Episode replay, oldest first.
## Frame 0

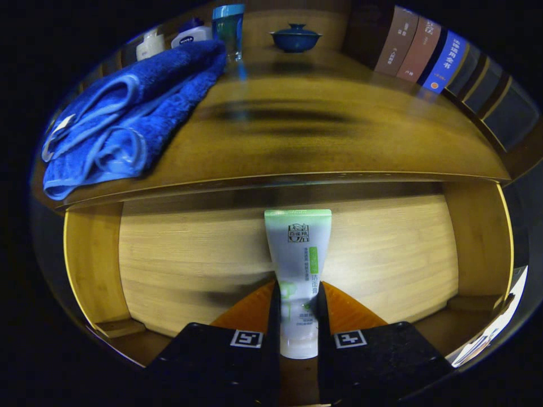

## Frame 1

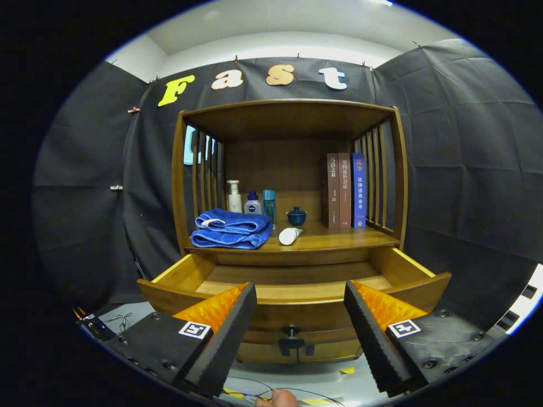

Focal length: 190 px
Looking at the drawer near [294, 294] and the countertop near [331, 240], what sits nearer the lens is the drawer.
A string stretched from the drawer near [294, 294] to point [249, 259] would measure 20 cm.
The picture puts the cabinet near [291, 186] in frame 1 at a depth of 72 cm.
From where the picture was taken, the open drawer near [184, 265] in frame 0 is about 19 cm away.
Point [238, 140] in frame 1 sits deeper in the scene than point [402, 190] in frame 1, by 34 cm.
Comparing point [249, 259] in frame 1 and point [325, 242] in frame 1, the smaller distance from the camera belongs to point [325, 242] in frame 1.
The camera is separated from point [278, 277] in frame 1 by 46 cm.
